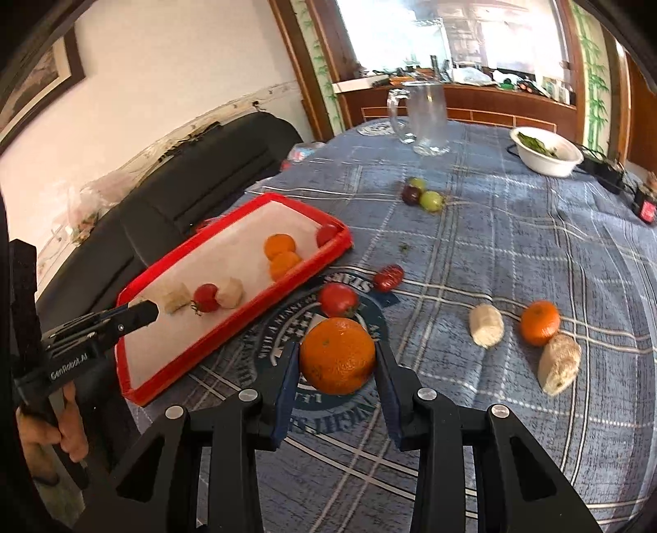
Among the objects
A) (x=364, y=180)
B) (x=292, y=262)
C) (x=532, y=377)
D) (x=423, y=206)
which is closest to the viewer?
(x=532, y=377)

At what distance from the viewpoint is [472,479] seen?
104 millimetres

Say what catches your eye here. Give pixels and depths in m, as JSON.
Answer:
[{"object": "round orange tangerine", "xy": [337, 355], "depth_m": 0.103}]

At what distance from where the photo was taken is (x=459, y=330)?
0.181m

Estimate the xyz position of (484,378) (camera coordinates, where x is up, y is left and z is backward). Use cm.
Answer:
(-6.9, -10.8, -14.9)

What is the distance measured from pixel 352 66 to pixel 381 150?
1114mm

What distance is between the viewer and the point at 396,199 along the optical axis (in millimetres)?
333

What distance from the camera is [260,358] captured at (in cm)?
21.0

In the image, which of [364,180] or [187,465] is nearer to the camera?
[187,465]

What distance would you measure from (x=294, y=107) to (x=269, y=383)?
6.085 ft

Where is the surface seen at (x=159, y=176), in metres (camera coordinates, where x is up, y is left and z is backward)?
(0.447, 0.743, -0.810)

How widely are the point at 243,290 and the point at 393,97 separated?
15.87 inches

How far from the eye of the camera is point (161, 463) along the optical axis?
0.042 metres

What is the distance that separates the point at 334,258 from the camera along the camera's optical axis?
0.262m

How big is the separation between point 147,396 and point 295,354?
0.189 metres

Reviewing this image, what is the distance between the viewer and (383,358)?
0.102m

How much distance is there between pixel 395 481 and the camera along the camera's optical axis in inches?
4.68

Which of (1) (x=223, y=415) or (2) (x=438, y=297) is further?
(2) (x=438, y=297)
